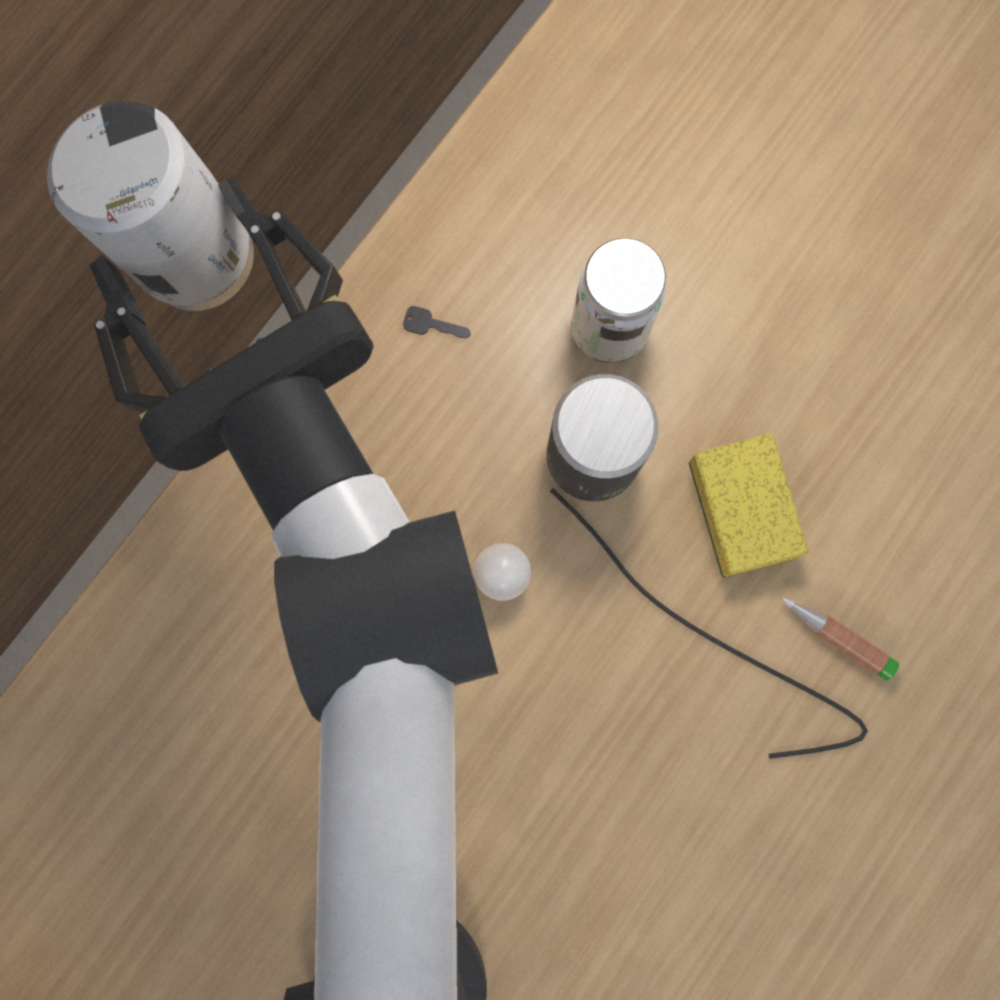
farther from viewpoint the spot at (643, 450) vs the jar near (150, 205):
the spot at (643, 450)
the can near (601, 437) observed depth:
784 mm
depth reading for the marker near (847, 642):
854 mm
nearer of the spot at (365, 785) and the spot at (239, 345):
the spot at (365, 785)
the spot at (534, 430) camera range:
898 mm
depth at the spot at (462, 771):
855 mm
the spot at (216, 831) distance to camera:
848 mm
